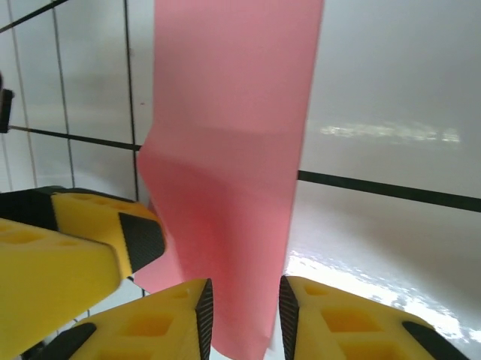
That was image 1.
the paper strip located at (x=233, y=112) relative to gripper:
5 mm to the left, 41 mm up, 65 mm forward.
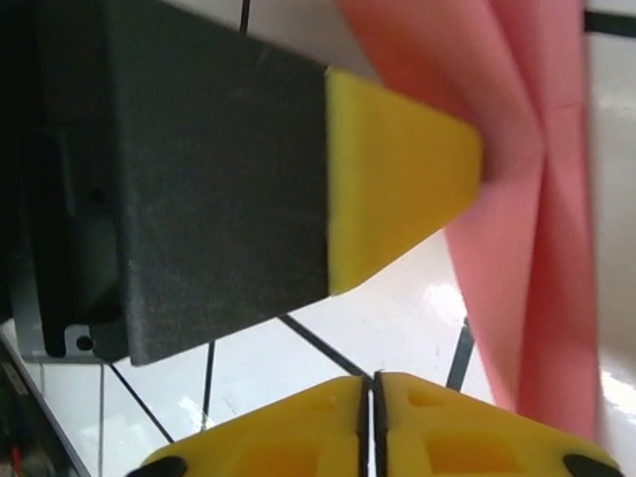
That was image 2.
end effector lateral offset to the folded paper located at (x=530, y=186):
32 mm to the right.
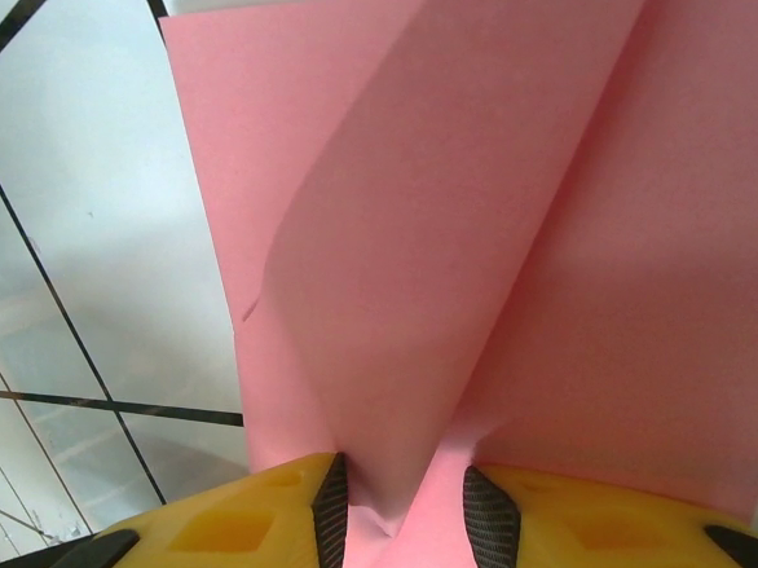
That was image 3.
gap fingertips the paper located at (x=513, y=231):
53 mm.
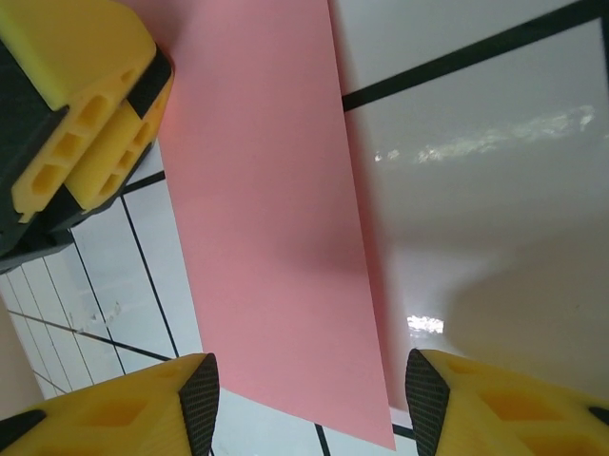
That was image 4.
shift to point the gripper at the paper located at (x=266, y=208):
15 mm to the left, 23 mm up.
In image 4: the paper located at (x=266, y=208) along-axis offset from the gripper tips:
49 mm.
